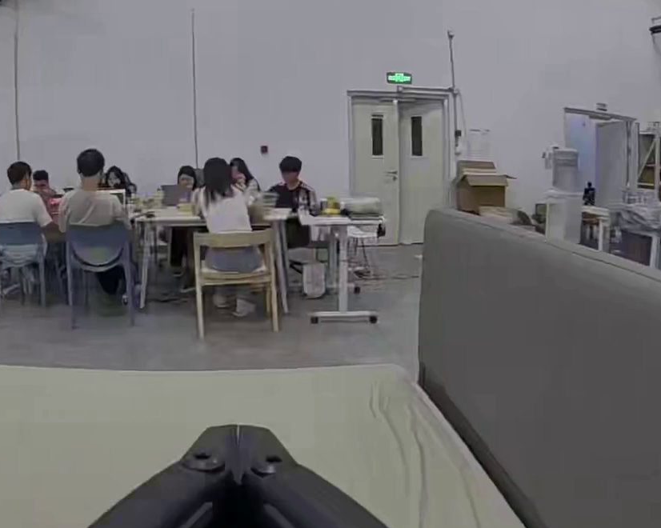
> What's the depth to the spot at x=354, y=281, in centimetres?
The depth is 458.0 centimetres.
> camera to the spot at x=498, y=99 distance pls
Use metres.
Its depth is about 6.376 metres.
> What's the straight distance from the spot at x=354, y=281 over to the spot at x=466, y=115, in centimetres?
338.5 centimetres
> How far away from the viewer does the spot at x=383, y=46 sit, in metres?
5.847 metres or so.
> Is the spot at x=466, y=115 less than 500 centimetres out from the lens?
no
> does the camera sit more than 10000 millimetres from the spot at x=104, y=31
no
